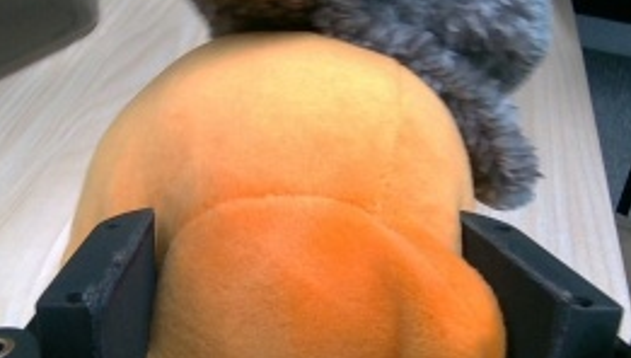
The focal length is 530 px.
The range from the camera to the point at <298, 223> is 7.8 cm.
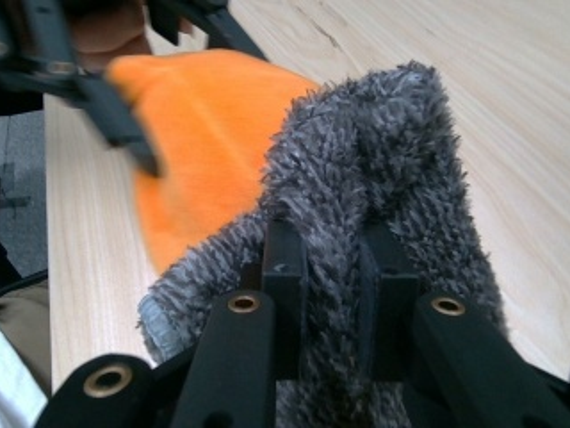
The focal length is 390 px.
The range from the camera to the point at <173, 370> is 6.3 cm.
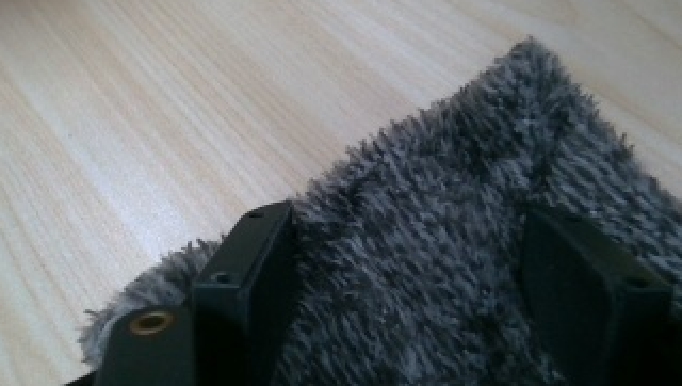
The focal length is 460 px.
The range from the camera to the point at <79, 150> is 13.9 cm.
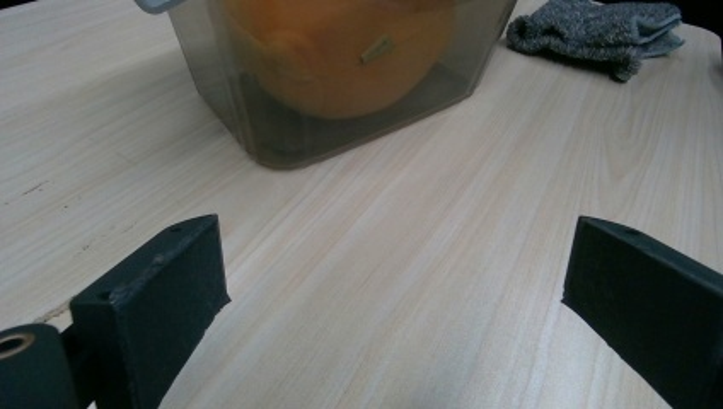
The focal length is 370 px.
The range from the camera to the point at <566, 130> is 27.7 cm.
